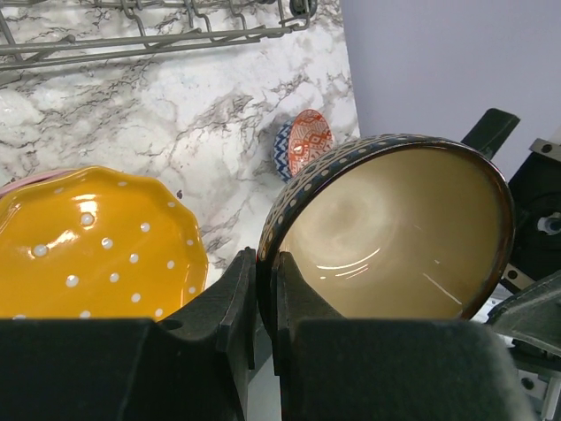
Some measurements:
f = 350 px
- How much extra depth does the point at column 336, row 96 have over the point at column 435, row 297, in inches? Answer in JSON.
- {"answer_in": 18.2}
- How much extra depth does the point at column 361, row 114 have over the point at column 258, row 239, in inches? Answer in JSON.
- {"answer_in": 9.4}
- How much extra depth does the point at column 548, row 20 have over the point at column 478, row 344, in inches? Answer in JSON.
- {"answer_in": 18.5}
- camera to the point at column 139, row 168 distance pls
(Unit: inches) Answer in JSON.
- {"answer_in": 13.4}
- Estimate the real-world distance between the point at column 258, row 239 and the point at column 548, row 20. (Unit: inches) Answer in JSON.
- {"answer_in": 20.7}
